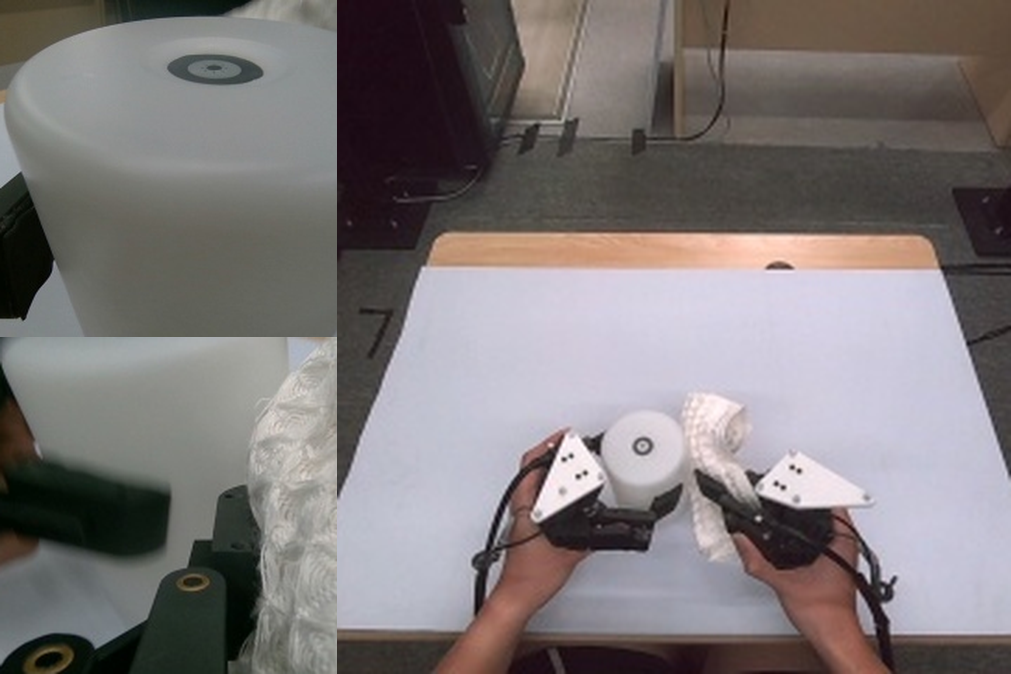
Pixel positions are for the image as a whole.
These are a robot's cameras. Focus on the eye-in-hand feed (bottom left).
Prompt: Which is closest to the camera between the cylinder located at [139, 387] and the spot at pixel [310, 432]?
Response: the spot at pixel [310, 432]

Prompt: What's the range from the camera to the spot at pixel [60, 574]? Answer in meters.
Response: 0.270 m

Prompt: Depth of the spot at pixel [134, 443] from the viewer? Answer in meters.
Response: 0.112 m

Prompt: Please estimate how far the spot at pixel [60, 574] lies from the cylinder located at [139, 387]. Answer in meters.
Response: 0.193 m

